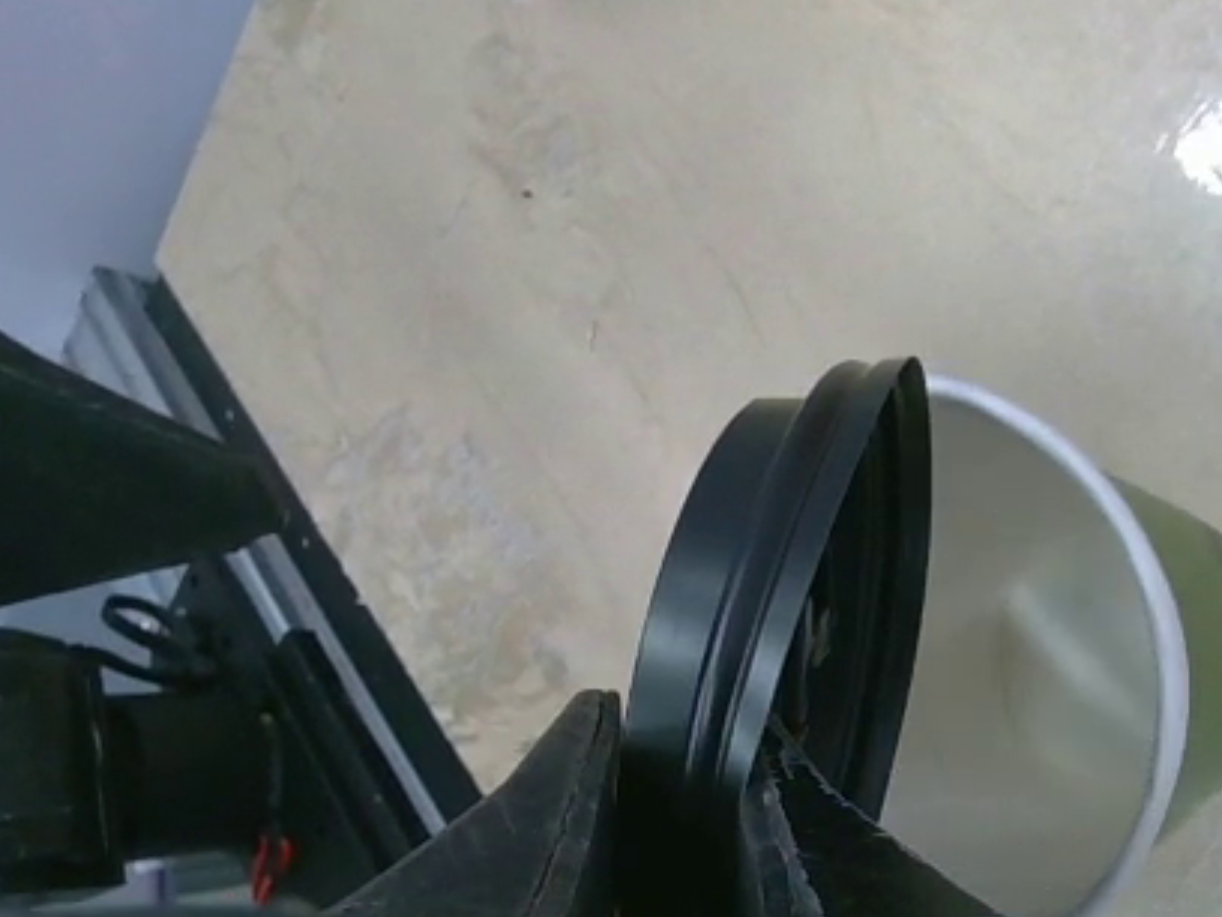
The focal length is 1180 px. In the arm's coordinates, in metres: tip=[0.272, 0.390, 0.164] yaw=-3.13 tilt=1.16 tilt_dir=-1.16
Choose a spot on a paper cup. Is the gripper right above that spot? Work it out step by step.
Paper cup: at (1103, 654)
Spot straight below the gripper: (1101, 721)
Offset right in the image: about 0.001 m
Offset up in the image: about 0.014 m
Image right, in the arm's axes = (cos(yaw), sin(yaw)) = (cos(-3.13), sin(-3.13)) = (-1.000, -0.012)
Image up, in the arm's axes = (-sin(yaw), cos(yaw)) = (0.012, -1.000)
Move = offset right * image right + offset up * image up = 0.001 * (-1.000, -0.012) + 0.014 * (0.012, -1.000) = (-0.001, -0.014) m
Target = tip + move = (0.272, 0.390) + (-0.001, -0.014) = (0.271, 0.376) m
Distance to move = sqrt((-0.001)^2 + (-0.014)^2) = 0.014 m
Lined up (within 0.02 m)? 0.014 < 0.02, so yes
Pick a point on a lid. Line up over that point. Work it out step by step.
Lid: at (786, 609)
Spot straight below the gripper: (1101, 721)
Offset right in the image: about 0.030 m, after correcting for the viewing angle (in raw pixels, the point is left of the landing spot)
Offset up in the image: about 0.011 m
Image right, in the arm's axes = (cos(yaw), sin(yaw)) = (cos(-3.13), sin(-3.13)) = (-1.000, -0.012)
Image up, in the arm's axes = (-sin(yaw), cos(yaw)) = (0.012, -1.000)
Move = offset right * image right + offset up * image up = 0.030 * (-1.000, -0.012) + 0.011 * (0.012, -1.000) = (-0.030, -0.011) m
Target = tip + move = (0.272, 0.390) + (-0.030, -0.011) = (0.242, 0.379) m
Distance to move = sqrt((-0.030)^2 + (-0.011)^2) = 0.032 m
Lined up before moving (within 0.02 m)? 0.032 >= 0.02, so no
